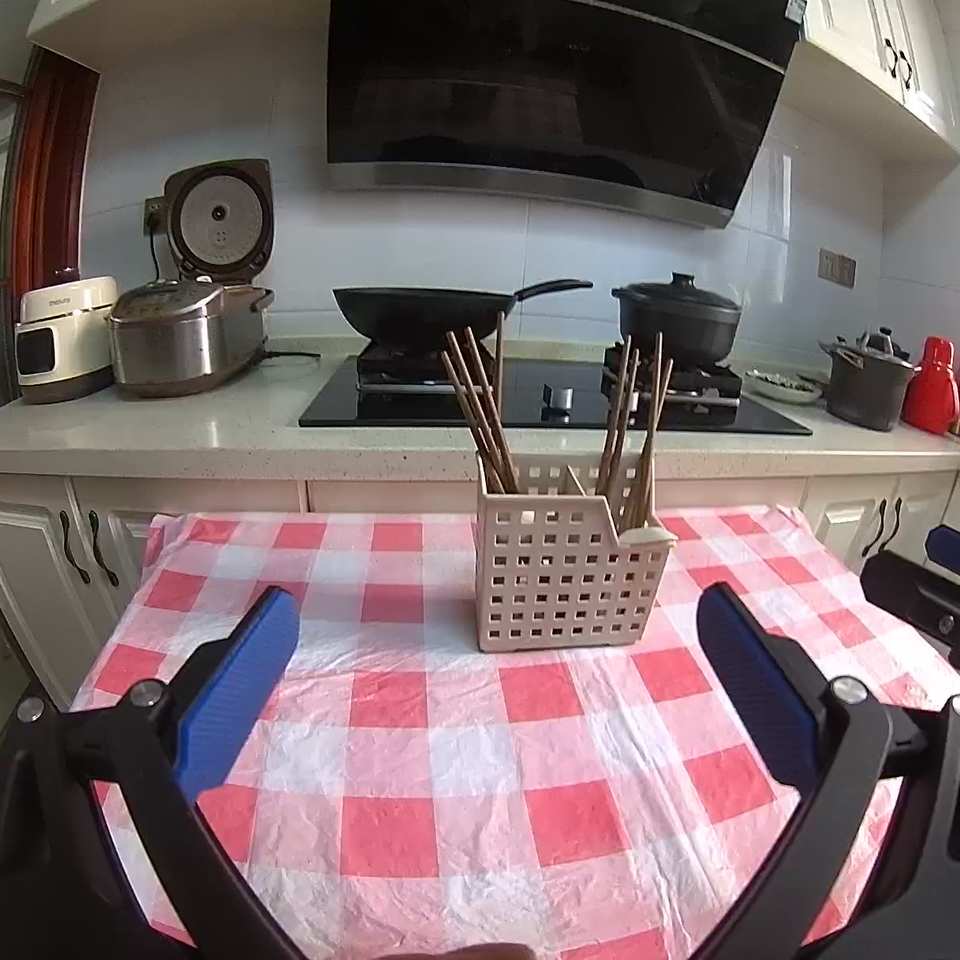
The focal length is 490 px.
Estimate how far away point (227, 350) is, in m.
0.725
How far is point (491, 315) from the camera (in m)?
0.717
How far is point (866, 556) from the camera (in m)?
0.784
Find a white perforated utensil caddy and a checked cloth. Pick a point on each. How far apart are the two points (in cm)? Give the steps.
White perforated utensil caddy: pixel (559, 577), depth ≈ 34.8 cm
Checked cloth: pixel (419, 791), depth ≈ 24.8 cm
Offset in the image plane ≈ 15.2 cm
Depth offset = 34.8 - 24.8 = 10.0 cm
Total distance = sqrt(offset in the image plane^2 + depth offset^2) = sqrt(15.2^2 + 10.0^2) = 18.2 cm
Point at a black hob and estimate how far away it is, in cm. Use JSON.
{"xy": [340, 403], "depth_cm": 64.9}
